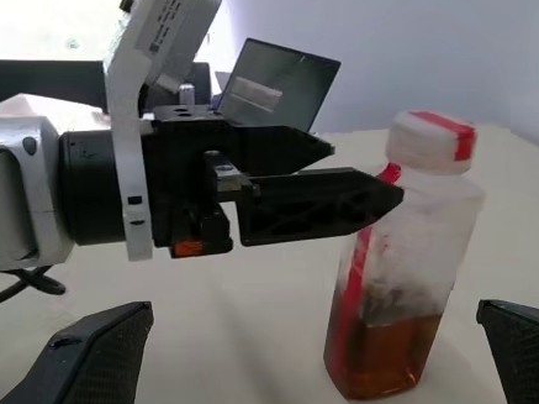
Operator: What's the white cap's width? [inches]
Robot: 1.4 in
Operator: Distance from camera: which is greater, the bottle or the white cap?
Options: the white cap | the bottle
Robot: the bottle
